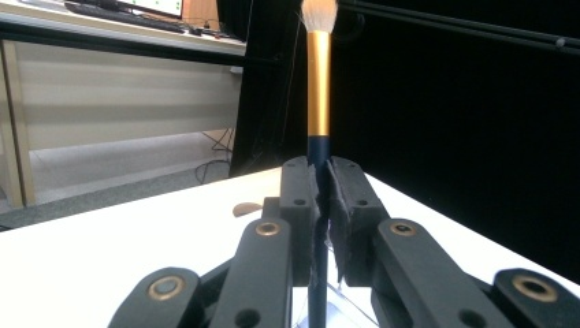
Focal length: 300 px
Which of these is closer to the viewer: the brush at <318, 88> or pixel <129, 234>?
The brush at <318, 88>.
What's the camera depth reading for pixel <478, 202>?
Approximately 103cm.
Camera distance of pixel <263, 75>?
Approximately 132cm.
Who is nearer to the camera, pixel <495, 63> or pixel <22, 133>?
Pixel <495, 63>.
